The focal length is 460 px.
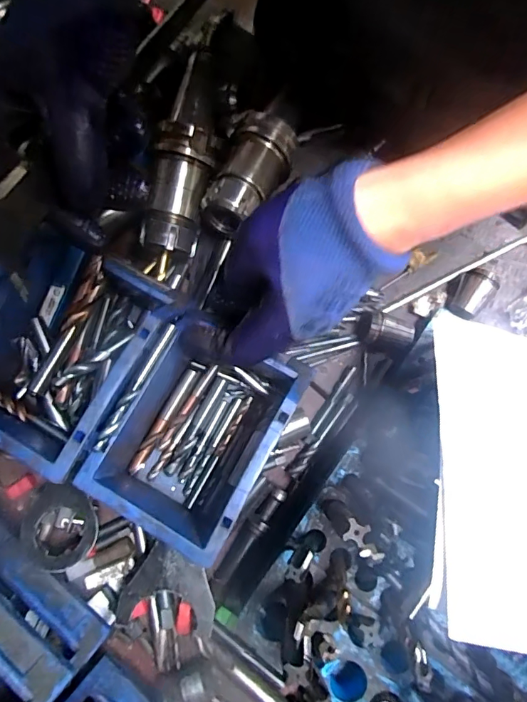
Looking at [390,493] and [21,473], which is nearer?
[390,493]

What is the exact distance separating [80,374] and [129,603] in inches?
6.90

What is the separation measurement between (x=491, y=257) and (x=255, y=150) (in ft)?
0.781

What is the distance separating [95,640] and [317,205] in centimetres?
33.7

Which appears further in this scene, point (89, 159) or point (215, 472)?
point (215, 472)

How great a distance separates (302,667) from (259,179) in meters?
0.346

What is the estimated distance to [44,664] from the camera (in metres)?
0.277

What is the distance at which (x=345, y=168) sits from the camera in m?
0.227

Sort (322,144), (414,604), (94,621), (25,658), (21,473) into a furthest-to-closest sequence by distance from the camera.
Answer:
(322,144), (21,473), (94,621), (414,604), (25,658)

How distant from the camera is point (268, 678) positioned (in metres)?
0.354

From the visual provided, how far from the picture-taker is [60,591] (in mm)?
345

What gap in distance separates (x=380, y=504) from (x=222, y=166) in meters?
0.301

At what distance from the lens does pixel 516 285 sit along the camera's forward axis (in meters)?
0.418

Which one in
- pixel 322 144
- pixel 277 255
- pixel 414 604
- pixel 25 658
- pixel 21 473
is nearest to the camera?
pixel 277 255

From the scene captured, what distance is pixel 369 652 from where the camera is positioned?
1.017 ft

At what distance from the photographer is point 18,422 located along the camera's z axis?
0.330 metres

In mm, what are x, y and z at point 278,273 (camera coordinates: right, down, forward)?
(8, -41, 240)

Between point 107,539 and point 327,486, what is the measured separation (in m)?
0.186

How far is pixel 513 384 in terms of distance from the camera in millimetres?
399

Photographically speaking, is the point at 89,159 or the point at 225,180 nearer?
the point at 89,159

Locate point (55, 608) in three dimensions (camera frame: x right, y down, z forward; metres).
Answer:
(-0.153, 0.189, 0.334)

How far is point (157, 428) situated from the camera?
14.06 inches

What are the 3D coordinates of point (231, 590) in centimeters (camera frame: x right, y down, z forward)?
(-2.5, 19.1, 36.3)
